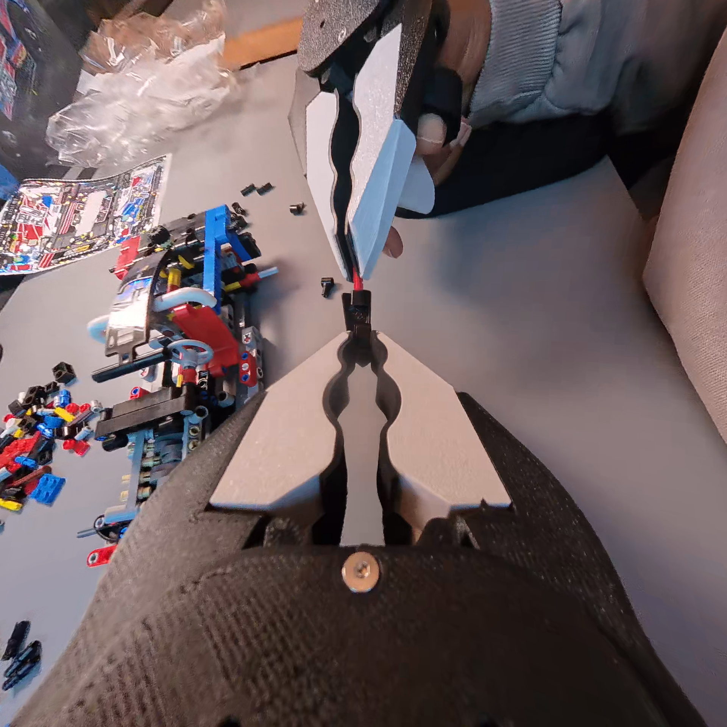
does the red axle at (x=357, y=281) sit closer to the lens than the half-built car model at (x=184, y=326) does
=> yes
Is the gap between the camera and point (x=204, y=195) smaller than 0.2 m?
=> no
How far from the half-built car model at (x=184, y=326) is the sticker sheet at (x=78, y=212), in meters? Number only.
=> 0.351
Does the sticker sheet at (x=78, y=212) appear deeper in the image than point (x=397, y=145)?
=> yes
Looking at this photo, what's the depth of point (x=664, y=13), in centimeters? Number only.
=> 16.9
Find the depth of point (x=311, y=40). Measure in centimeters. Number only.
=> 16.1
